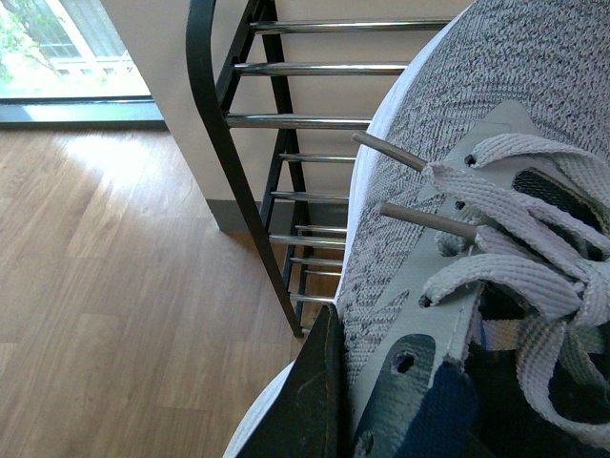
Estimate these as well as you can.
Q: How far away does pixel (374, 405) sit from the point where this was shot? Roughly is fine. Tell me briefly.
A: It's roughly 67 millimetres from the lens.
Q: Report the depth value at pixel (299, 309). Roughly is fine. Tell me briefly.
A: Somewhere near 633 millimetres.
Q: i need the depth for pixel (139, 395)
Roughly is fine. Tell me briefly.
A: It's roughly 659 millimetres from the lens.
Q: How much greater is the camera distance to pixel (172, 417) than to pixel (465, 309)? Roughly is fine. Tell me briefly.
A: My estimate is 565 millimetres.
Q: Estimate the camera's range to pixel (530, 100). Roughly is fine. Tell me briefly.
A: It's about 105 millimetres away.
